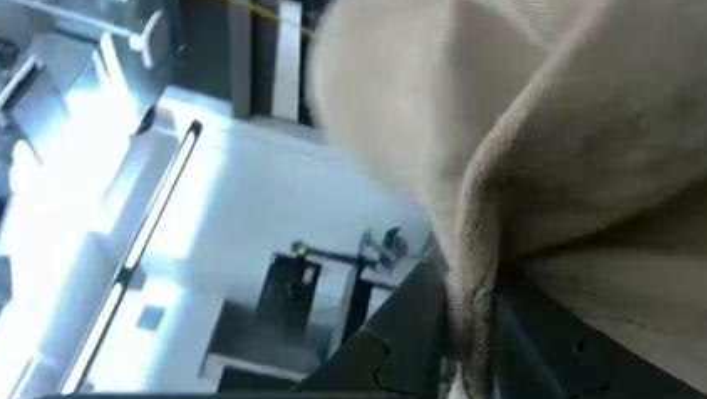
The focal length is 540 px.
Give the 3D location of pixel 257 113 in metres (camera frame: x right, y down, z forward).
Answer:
(-0.830, -0.762, 4.878)

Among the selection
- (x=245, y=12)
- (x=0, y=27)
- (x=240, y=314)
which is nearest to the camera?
(x=0, y=27)

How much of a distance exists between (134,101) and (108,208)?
836 mm

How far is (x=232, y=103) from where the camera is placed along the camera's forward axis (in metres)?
4.76

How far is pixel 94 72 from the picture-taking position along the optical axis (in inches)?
133.35

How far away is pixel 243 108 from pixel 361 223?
1439 millimetres

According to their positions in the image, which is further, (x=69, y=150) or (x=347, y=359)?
(x=69, y=150)

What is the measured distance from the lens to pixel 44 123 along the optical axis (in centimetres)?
309.8

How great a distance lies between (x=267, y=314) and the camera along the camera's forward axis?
3.46 m

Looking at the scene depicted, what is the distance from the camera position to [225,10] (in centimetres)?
394.2

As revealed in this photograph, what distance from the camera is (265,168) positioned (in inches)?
191.20

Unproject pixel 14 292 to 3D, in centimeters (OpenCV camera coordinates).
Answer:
(-190.7, 52.5, 328.8)

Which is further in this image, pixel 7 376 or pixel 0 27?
pixel 7 376

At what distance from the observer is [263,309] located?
3473 millimetres

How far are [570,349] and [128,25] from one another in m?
3.69

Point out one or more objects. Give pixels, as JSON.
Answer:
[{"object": "tan hat", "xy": [471, 277]}]

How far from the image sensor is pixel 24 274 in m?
3.40

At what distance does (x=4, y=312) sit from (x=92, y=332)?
2.569 ft
